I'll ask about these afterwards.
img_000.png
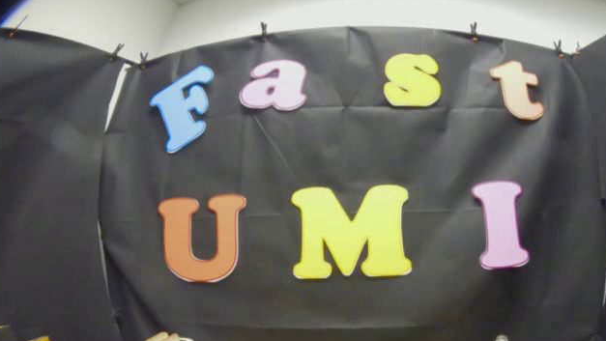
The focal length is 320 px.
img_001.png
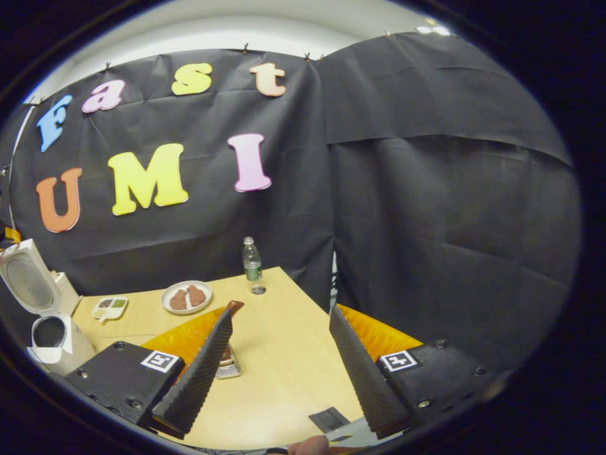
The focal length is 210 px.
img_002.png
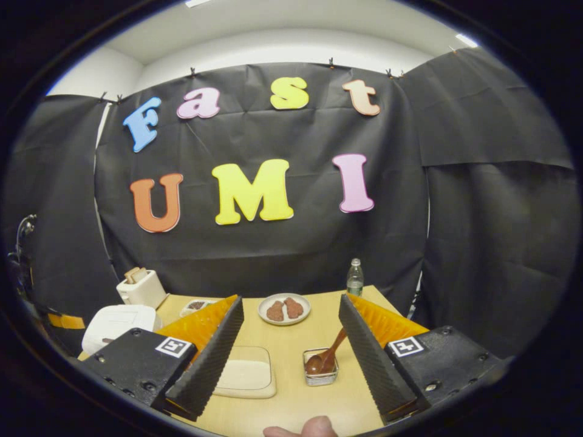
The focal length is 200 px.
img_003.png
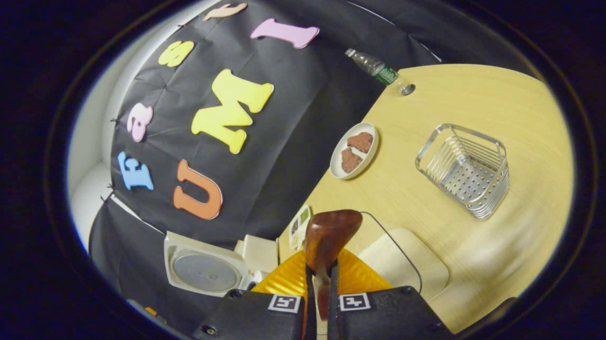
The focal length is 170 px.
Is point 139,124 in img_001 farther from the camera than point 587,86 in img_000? no
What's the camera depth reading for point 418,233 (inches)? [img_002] 35.8
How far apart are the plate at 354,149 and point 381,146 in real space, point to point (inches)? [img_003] 4.6
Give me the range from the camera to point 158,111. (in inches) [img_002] 28.1
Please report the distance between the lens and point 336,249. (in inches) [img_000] 35.3
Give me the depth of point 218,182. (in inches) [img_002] 33.2
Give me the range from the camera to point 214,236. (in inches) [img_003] 31.4
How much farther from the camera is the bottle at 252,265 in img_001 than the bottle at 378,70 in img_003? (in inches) 12.0
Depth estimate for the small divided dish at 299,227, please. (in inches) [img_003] 23.3
